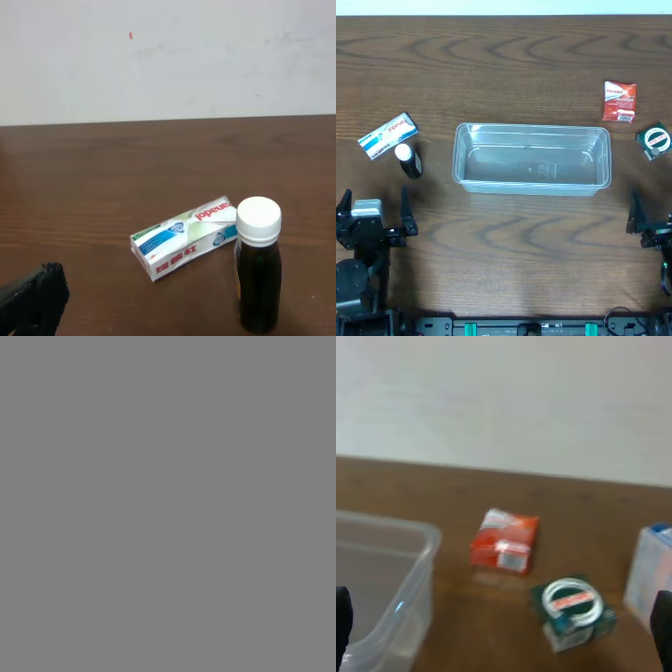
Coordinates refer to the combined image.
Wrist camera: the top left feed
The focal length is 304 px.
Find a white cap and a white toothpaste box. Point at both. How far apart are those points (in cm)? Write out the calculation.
White cap: pixel (258, 219), depth ≈ 19.3 cm
White toothpaste box: pixel (185, 239), depth ≈ 29.4 cm
Offset across the image ≈ 6.4 cm
Depth offset = 29.4 - 19.3 = 10.1 cm
Distance = sqrt(offset across the image^2 + depth offset^2) = sqrt(6.4^2 + 10.1^2) = 12.0 cm
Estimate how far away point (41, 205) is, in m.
0.416
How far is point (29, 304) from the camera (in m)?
0.077
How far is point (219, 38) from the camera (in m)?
0.543
